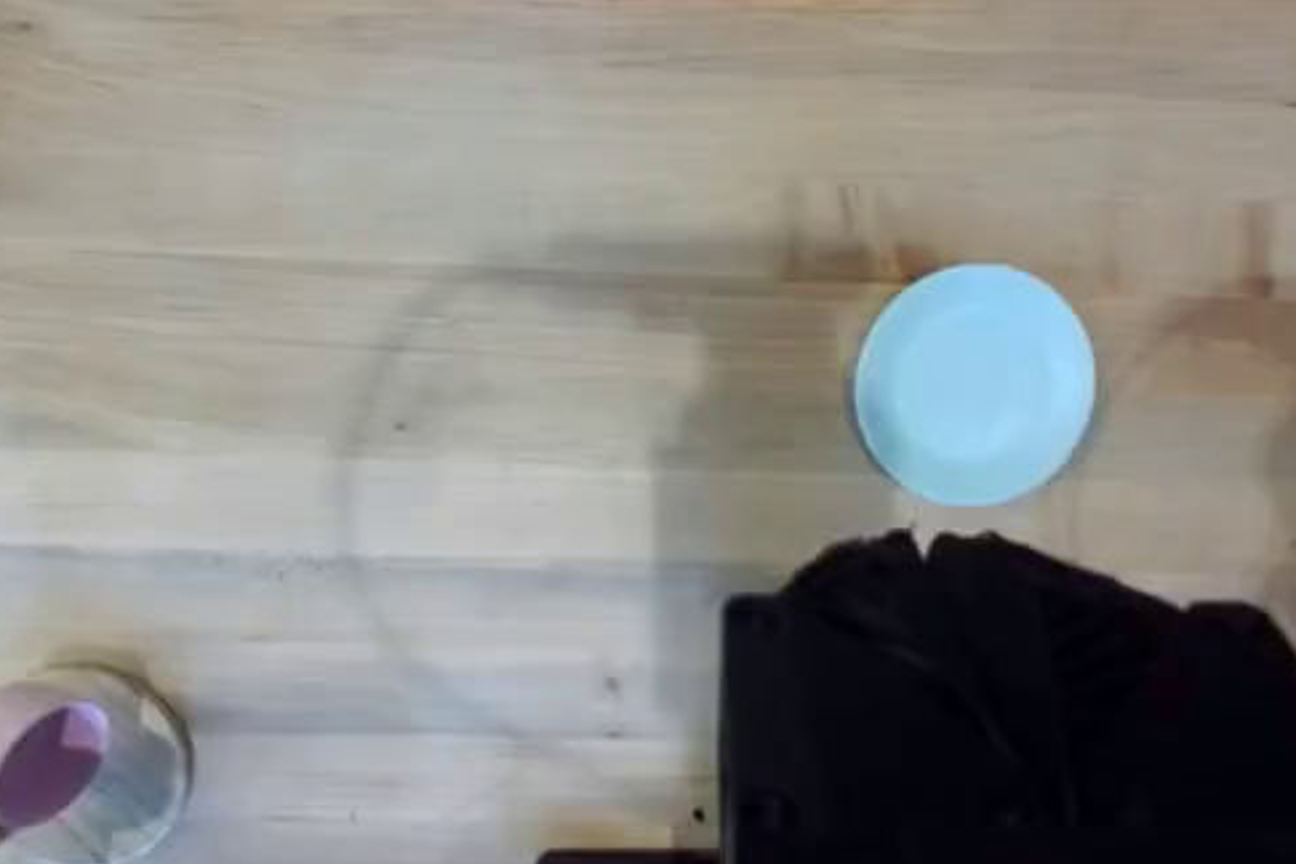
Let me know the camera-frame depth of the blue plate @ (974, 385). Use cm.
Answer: 46.3
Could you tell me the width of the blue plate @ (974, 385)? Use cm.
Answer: 11.5
